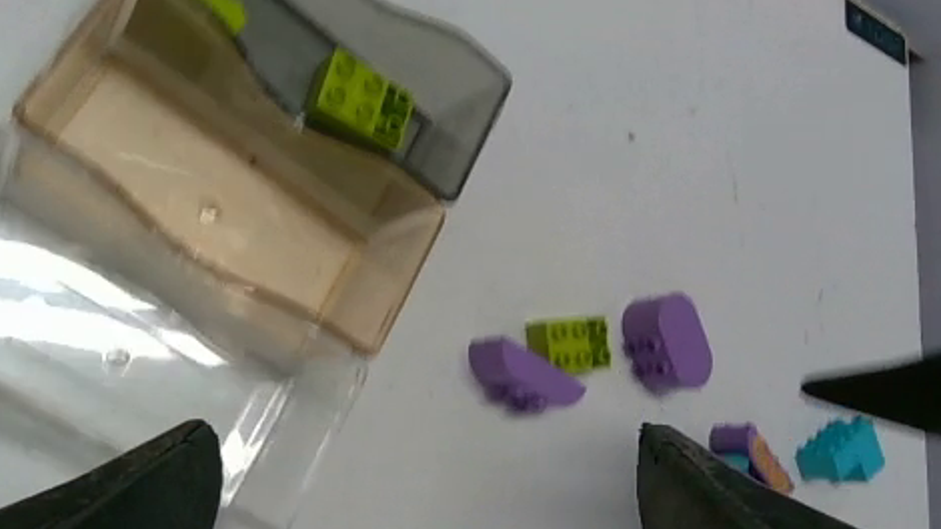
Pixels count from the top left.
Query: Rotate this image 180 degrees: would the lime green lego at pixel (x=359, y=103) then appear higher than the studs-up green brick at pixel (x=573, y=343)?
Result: no
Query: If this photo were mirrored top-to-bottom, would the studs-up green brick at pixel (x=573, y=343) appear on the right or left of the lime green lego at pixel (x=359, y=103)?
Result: right
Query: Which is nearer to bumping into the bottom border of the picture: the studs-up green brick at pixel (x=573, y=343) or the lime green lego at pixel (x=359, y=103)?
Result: the studs-up green brick
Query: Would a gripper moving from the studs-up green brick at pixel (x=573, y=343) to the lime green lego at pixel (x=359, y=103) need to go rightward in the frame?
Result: no
